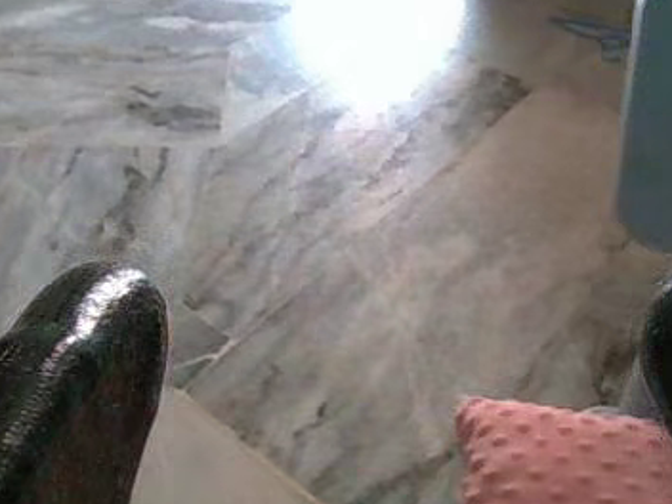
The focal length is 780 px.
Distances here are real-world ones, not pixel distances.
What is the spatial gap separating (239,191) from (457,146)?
0.377 meters

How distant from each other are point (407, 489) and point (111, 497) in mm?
841

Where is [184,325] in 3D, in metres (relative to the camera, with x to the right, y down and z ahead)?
(-0.202, 0.097, 1.041)

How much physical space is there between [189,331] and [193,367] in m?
0.060

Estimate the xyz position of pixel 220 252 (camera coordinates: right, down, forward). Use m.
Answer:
(-0.167, 0.000, 1.133)

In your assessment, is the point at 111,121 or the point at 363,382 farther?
the point at 111,121

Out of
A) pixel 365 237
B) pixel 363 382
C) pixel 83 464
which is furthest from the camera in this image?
pixel 365 237

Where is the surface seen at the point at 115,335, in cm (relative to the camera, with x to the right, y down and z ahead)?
(-2.4, 0.9, 8.6)

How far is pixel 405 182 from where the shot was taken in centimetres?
124.3

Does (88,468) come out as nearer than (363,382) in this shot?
Yes

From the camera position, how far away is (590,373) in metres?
0.986

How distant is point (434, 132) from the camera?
1.335 metres

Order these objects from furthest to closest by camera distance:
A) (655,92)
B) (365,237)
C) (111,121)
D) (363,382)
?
(111,121)
(365,237)
(363,382)
(655,92)

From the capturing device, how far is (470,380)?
3.215 feet

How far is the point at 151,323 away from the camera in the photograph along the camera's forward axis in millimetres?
97

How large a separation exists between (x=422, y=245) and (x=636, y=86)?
0.720 meters

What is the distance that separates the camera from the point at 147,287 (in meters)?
0.101

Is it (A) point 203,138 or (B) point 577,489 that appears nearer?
(B) point 577,489

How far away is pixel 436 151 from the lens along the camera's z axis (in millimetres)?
1298

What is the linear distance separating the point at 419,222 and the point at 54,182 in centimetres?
57.9

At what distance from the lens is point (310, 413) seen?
3.113 ft

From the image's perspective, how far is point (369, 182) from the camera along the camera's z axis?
1243mm

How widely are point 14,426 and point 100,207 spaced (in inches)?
46.65
